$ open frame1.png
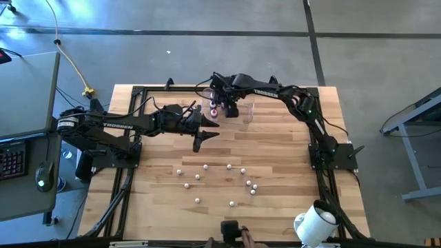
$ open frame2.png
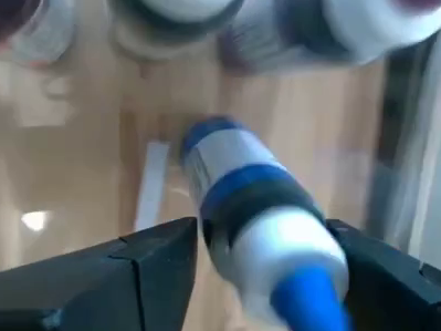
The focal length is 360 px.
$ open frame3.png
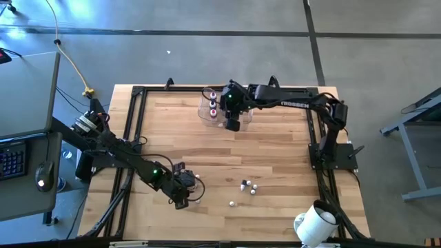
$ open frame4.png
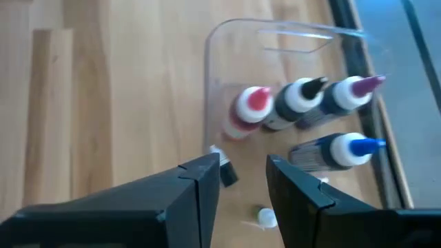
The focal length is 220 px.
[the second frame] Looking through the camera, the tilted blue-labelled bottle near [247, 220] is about 3.2 in away.
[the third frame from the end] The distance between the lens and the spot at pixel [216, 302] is 7.4 in.
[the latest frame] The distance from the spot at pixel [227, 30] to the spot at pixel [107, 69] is 6.4 in.
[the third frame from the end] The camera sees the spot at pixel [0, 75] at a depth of 5.5 in.
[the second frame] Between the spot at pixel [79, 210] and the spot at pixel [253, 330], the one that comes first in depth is the spot at pixel [79, 210].
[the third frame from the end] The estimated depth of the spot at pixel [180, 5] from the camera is 2.9 in.
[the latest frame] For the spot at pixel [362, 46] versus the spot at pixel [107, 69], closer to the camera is the spot at pixel [107, 69].
